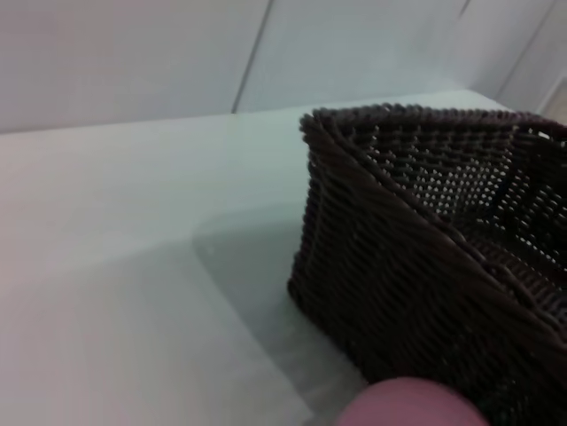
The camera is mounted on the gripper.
<question>Give the 3D distance separating pixel x=18, y=219 and pixel x=112, y=159. Report lengths in mm. Return JSON.</question>
<answer>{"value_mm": 103}</answer>
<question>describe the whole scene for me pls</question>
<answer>A dark brown woven basket sits on a white surface on the right side of the view, and it looks empty from the part that's visible. A rounded pink object pokes in at the bottom edge, and there are pale panels with dark seams at the back. The image is a bit blurry.</answer>
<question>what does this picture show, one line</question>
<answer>A dark woven basket on a white surface, with a rounded pink thing at the bottom edge and pale panels behind.</answer>
<question>Along the viewing direction, how far away is the basket wall at x=416, y=267 in mm? Return JSON.</question>
<answer>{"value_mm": 270}</answer>
<question>Is pixel x=140, y=382 less than 660 millimeters from the camera? Return JSON.</question>
<answer>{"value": true}</answer>
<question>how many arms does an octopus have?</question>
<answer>Eight</answer>
<question>What's the depth to pixel x=112, y=159 in mm? Return JSON.</question>
<answer>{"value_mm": 432}</answer>
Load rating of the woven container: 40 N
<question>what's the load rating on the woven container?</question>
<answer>40 N</answer>
